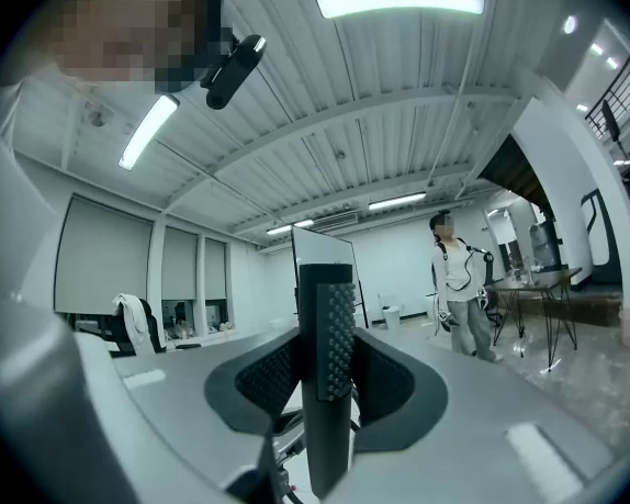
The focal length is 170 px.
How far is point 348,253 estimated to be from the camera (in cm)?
224.5

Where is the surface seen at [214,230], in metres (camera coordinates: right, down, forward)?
(-2.275, -0.485, 3.499)

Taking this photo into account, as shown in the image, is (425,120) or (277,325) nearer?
(425,120)

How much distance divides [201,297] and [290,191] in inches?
108.41

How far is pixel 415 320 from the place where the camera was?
327.5 cm

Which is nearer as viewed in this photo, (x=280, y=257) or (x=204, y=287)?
(x=204, y=287)

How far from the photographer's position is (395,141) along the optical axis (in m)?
1.908

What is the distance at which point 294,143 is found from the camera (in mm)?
1914

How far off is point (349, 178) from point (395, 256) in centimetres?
231.9

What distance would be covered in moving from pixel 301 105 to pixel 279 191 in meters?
1.618

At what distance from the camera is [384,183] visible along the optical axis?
277.3 centimetres

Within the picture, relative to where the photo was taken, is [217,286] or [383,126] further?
[217,286]

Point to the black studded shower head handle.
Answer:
(323, 324)

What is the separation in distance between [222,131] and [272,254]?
3.824m

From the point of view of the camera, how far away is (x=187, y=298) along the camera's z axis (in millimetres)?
2880

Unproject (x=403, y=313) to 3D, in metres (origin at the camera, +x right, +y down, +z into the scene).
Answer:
(2.129, 1.518, 3.600)

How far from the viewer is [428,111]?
54.31 inches

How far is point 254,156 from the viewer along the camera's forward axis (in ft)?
5.865
